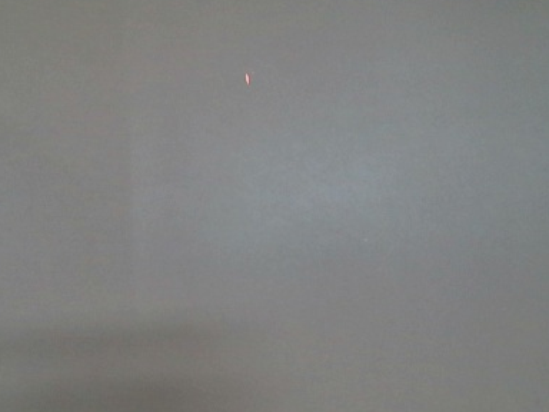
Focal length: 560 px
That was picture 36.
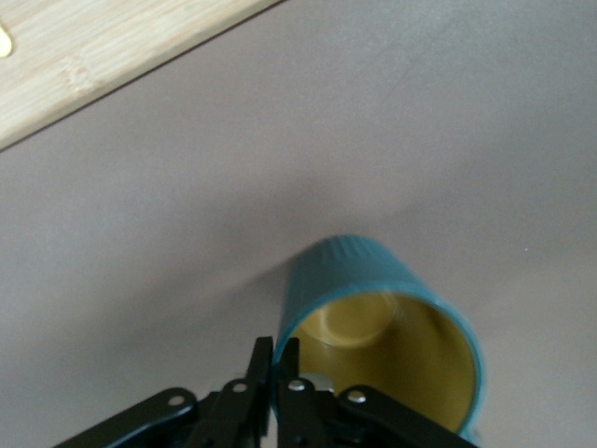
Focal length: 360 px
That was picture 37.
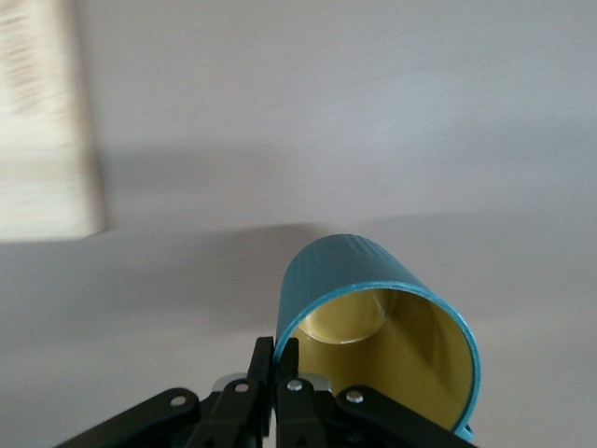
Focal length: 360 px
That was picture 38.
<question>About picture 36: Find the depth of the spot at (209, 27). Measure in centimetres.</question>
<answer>It's 64.9cm away.</answer>
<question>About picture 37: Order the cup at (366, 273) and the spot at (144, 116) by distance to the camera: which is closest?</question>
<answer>It's the cup at (366, 273).</answer>
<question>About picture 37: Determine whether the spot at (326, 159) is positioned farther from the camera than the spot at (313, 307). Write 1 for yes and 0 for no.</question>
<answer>1</answer>
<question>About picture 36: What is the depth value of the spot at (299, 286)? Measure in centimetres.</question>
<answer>Roughly 63.5cm.</answer>
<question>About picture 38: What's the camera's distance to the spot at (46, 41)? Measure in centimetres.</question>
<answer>It's roughly 22.9cm from the lens.</answer>
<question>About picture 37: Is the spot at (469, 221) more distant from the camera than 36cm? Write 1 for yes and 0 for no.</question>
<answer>0</answer>
